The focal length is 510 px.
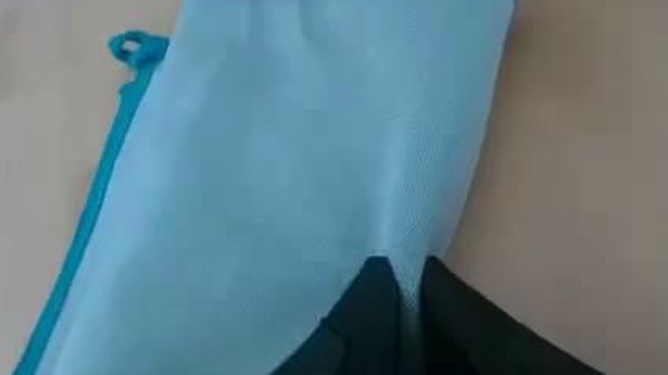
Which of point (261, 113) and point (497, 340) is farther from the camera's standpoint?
point (261, 113)

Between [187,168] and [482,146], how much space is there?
0.260 feet

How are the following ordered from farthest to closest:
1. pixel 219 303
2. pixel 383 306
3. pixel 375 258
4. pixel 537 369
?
pixel 219 303, pixel 375 258, pixel 383 306, pixel 537 369

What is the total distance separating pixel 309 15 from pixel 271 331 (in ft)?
0.285

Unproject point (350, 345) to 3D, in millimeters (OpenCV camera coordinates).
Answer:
(2, 21, 67)

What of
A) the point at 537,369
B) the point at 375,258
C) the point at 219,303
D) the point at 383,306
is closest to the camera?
the point at 537,369

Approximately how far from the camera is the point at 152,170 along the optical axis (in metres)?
0.148

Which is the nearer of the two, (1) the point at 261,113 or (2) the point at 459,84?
(2) the point at 459,84

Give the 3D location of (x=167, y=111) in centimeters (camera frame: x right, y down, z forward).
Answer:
(-4.9, -2.2, 15.2)

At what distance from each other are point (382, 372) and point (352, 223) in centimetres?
6.4

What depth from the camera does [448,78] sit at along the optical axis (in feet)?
0.394

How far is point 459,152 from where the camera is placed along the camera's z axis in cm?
11.6

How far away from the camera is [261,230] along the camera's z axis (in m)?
0.133

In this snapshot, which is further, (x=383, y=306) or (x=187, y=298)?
(x=187, y=298)

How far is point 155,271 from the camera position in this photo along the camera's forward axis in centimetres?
13.7

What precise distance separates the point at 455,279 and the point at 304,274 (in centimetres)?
4.4

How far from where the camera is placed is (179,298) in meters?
0.133

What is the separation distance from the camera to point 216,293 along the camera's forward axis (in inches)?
5.16

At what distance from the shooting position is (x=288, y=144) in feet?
0.450

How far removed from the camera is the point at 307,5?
0.482 feet

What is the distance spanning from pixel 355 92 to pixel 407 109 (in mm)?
17

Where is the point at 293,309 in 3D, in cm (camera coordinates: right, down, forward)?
(-1.0, 2.9, 12.4)
